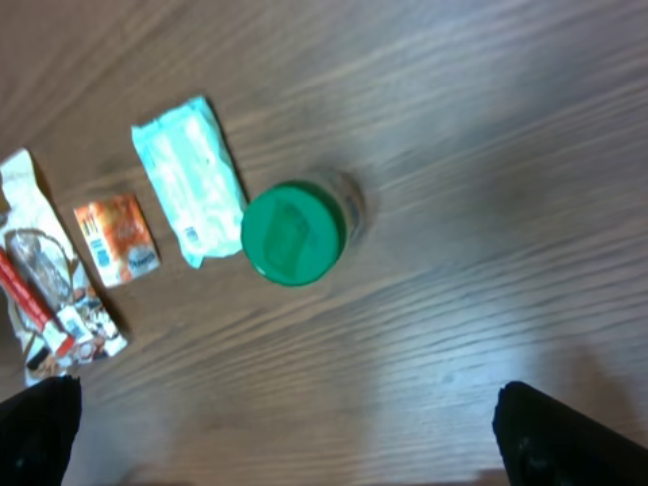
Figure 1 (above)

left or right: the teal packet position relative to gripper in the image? Left.
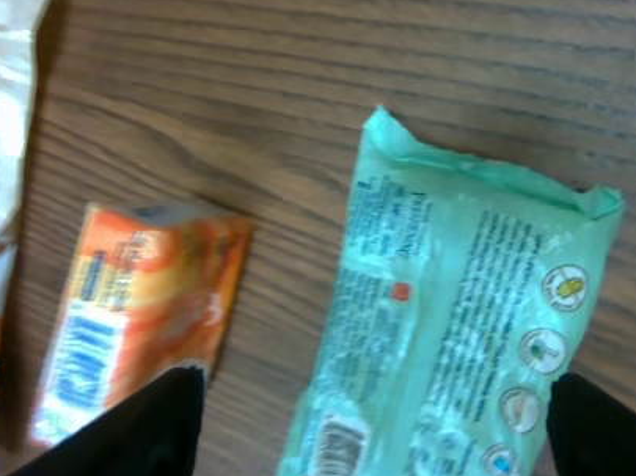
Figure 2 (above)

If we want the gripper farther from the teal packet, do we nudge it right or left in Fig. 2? Left.
